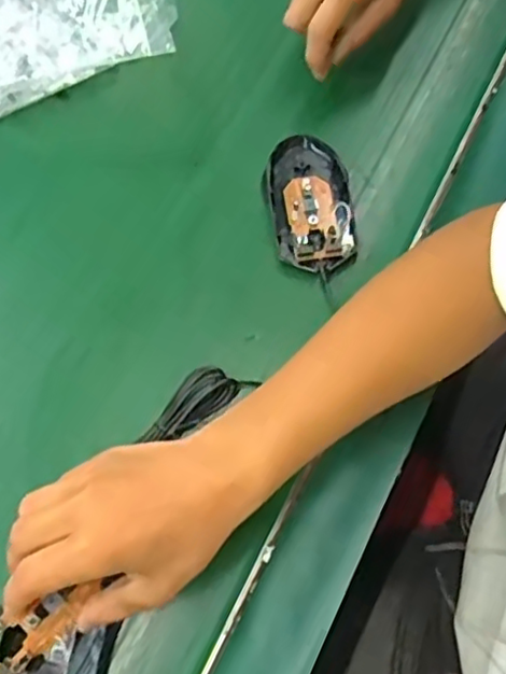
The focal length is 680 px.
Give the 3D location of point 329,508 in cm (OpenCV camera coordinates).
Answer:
(5.0, 10.9, 45.1)

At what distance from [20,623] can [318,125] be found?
41.3 cm

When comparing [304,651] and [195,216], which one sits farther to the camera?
[195,216]

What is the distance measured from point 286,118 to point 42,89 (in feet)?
0.683

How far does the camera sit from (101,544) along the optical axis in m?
0.351

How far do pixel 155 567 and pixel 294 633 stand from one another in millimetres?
126

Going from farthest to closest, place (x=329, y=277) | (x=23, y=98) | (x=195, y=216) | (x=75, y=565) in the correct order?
1. (x=195, y=216)
2. (x=23, y=98)
3. (x=329, y=277)
4. (x=75, y=565)

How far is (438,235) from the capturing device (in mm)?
382

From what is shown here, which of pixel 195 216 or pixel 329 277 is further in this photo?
pixel 195 216

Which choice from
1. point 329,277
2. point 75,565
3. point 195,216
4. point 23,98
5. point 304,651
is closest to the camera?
point 75,565

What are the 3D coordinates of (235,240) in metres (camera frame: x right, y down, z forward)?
(-0.018, -0.098, 0.681)

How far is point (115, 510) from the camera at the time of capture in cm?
36.0

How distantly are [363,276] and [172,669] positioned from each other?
28.0cm

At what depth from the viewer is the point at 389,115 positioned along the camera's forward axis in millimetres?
552

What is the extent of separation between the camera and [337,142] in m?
0.538

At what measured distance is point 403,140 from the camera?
0.534m

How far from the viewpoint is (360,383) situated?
36.6 cm

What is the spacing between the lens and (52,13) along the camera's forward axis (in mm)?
538

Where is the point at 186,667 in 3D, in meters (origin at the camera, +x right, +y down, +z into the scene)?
(-0.039, 0.196, 0.434)

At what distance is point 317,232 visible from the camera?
503 millimetres

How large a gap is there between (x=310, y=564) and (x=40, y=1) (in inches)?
18.64

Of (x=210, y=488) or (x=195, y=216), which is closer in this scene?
(x=210, y=488)

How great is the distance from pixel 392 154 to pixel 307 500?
273mm
